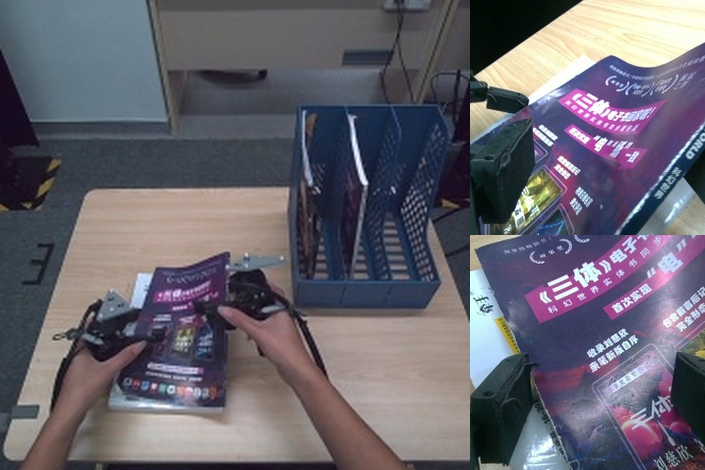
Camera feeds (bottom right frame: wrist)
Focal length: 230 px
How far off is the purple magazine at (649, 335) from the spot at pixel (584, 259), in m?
0.070 m
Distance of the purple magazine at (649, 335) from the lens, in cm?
12.7 cm
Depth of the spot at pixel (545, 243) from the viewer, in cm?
16.1 cm
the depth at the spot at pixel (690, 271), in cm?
14.2 cm
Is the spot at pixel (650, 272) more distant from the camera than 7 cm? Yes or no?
Yes
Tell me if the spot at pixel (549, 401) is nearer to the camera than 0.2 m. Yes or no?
Yes
